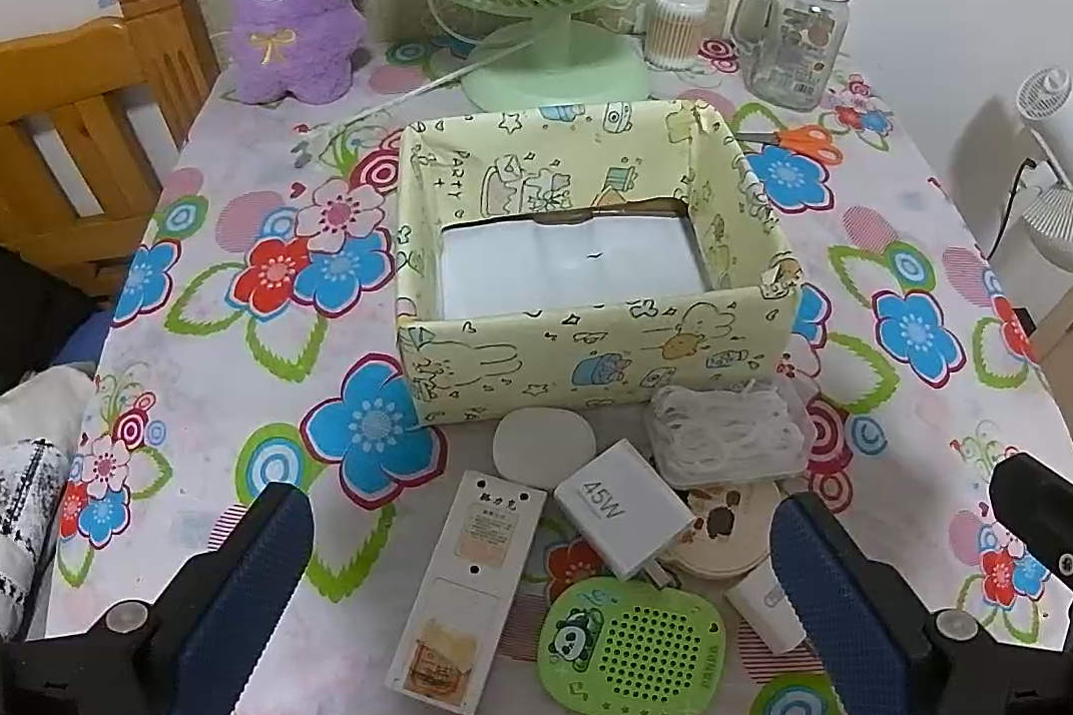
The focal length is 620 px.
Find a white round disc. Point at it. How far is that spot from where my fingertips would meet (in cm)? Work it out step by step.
Where the fingertips would meet: pixel (537, 479), depth: about 13.1 cm
White round disc: pixel (543, 443), depth: about 32.2 cm
Forward = object depth - fingertip depth = 32.2 - 13.1 = 19.1 cm
Right of the fingertips: about 0.3 cm
Down from the fingertips: about 3.1 cm
Straight-line distance = sqrt(forward^2 + right^2 + down^2) = sqrt(19.1^2 + 0.3^2 + 3.1^2) = 19.4 cm
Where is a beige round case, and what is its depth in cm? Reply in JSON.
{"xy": [719, 527], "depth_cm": 30.1}
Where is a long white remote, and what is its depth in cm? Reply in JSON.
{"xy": [468, 592], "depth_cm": 27.0}
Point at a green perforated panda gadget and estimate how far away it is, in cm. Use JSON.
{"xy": [633, 652], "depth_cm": 26.4}
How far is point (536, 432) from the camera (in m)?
0.325
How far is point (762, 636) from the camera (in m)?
0.266
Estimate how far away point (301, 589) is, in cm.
28.2
